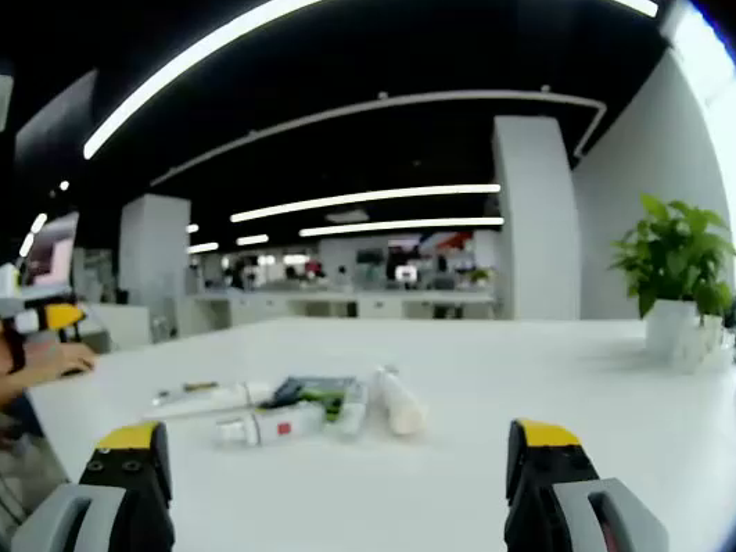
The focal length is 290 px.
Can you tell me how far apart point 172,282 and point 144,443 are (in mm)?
4788

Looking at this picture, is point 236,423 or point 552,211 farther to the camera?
point 552,211

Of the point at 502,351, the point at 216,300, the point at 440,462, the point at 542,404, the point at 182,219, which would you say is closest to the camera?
the point at 440,462

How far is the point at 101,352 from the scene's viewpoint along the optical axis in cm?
137.4

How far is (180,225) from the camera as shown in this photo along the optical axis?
4.12 meters

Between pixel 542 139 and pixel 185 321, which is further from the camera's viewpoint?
pixel 185 321

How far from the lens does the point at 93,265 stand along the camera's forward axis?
3.44 m

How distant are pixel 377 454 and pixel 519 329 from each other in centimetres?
93.7

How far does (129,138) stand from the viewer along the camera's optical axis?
99.52 inches

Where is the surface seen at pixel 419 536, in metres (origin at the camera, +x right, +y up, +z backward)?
(0.043, -0.183, -0.147)

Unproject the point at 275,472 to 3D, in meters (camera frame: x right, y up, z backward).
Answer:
(-0.085, -0.186, -0.224)

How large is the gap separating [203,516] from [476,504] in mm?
222

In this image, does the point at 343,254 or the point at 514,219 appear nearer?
the point at 514,219

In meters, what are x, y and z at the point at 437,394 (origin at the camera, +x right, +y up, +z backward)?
(0.115, -0.189, -0.440)

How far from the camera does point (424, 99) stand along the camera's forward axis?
2.38m

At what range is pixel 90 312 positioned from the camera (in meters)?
1.40

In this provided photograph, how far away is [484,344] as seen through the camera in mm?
808

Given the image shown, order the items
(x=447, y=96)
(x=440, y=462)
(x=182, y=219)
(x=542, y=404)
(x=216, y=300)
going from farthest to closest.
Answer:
(x=182, y=219)
(x=216, y=300)
(x=447, y=96)
(x=542, y=404)
(x=440, y=462)

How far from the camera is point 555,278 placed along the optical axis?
8.200ft

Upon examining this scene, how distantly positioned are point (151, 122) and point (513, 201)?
4.08 m

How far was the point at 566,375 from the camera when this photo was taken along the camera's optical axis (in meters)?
0.47

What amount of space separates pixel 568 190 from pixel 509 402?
2.94m

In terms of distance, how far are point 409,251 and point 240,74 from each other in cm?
370.9
